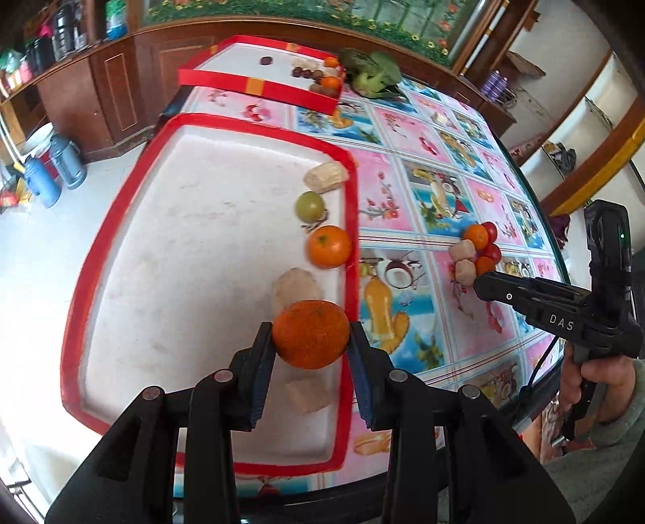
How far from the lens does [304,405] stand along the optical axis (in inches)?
5.69

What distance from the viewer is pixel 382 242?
24.8 cm

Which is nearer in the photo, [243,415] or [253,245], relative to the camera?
[243,415]

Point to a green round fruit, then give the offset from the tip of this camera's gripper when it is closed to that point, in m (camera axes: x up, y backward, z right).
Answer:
(309, 206), offset (0.085, -0.083, 0.000)

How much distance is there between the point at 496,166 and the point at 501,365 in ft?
1.58

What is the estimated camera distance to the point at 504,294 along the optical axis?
158 millimetres

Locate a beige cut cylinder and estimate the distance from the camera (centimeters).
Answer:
(296, 287), 17.0 centimeters

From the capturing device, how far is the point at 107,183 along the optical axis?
0.97 m

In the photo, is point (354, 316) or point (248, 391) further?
point (354, 316)

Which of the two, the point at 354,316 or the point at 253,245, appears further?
the point at 253,245

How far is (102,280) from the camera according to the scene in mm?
146

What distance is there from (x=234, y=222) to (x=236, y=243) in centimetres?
2.0

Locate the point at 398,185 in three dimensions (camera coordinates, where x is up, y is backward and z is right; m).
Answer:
(0.101, -0.294, 0.114)

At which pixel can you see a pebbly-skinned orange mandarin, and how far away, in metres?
(310, 334), 0.100 metres

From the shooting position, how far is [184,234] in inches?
7.41

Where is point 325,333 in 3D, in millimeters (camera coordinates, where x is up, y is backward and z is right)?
(-29, -100, 6)

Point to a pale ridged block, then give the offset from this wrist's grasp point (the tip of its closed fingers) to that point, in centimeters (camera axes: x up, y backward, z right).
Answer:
(325, 177), offset (11.9, -10.0, 1.6)

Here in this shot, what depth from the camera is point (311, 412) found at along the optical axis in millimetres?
145

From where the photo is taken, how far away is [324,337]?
0.10 meters

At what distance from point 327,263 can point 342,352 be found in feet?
0.33

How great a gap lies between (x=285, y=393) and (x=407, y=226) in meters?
0.22
